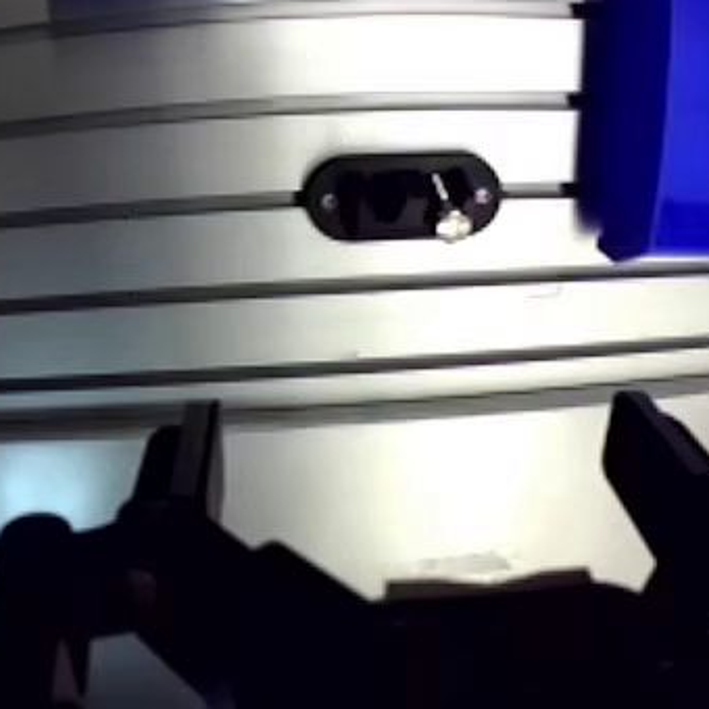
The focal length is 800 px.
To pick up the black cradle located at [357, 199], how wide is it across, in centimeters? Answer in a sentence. To grasp the black cradle located at [357, 199], the gripper must open about 4.5cm.
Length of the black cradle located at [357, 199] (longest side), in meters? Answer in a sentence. The longest visible dimension of the black cradle located at [357, 199] is 0.110m.
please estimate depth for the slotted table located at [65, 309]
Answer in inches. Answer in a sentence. The camera sees the slotted table located at [65, 309] at a depth of 17.3in.
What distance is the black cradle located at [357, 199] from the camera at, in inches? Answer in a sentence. Relative to the camera, the black cradle located at [357, 199] sits at a depth of 15.7in.
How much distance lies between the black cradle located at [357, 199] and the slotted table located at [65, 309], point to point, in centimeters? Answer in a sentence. Taking depth into account, the black cradle located at [357, 199] and the slotted table located at [65, 309] are 17.3cm apart.
